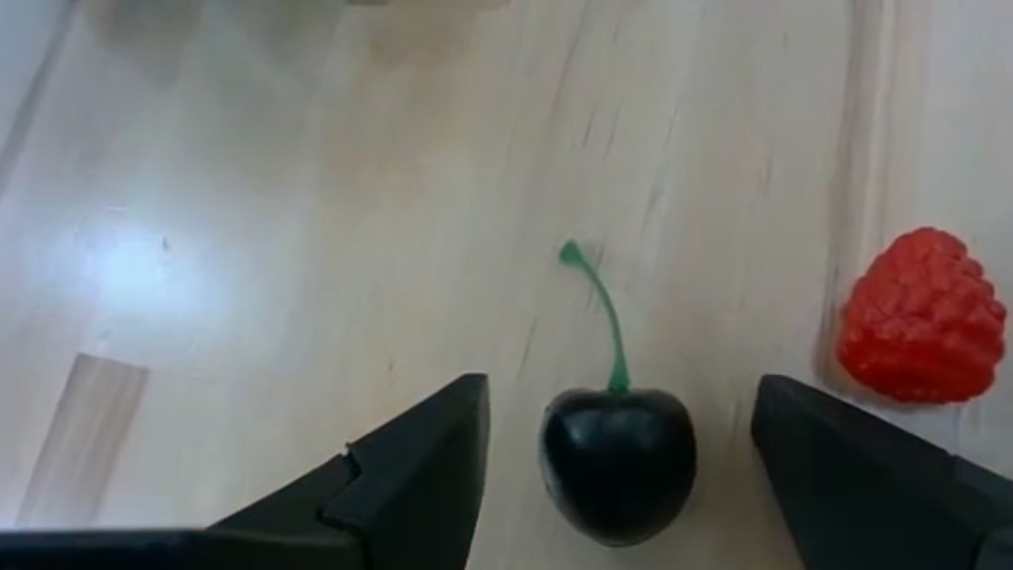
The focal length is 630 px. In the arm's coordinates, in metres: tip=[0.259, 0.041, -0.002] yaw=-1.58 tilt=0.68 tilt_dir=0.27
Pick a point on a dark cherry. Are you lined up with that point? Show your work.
Dark cherry: at (617, 463)
Spot straight below the gripper: (628, 401)
Gap right in the picture ≈ 0.000 m
Gap up in the picture ≈ -0.011 m
Picture right, in the arm's axes = (cos(yaw), sin(yaw)) = (cos(-1.58), sin(-1.58)) = (-0.009, -1.000)
Picture up, in the arm's axes = (-sin(yaw), cos(yaw)) = (1.000, -0.009)
Move = gap right × picture right + gap up × picture up = 0.000 × (-0.009, -1.000) + (-0.011) × (1.000, -0.009) = (-0.011, 0.000) m
Goal = tip + move = (0.259, 0.041) + (-0.011, 0.000) = (0.248, 0.041) m
Length of the move = √((-0.011)² + 0.000²) = 0.011 m
Lined up (within 0.02 m)? 0.011 < 0.02, so yes
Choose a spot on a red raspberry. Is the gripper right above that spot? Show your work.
Red raspberry: at (922, 319)
Spot straight below the gripper: (628, 401)
Gap right in the picture ≈ 0.044 m
Gap up in the picture ≈ 0.008 m
Picture right, in the arm's axes = (cos(yaw), sin(yaw)) = (cos(-1.58), sin(-1.58)) = (-0.009, -1.000)
Picture up, in the arm's axes = (-sin(yaw), cos(yaw)) = (1.000, -0.009)
Move = gap right × picture right + gap up × picture up = 0.044 × (-0.009, -1.000) + 0.008 × (1.000, -0.009) = (0.008, -0.044) m
Goal = tip + move = (0.259, 0.041) + (0.008, -0.044) = (0.267, -0.003) m
Length of the move = √(0.008² + (-0.044)²) = 0.045 m
Lined up (within 0.02 m)? 0.045 ≥ 0.02, so no
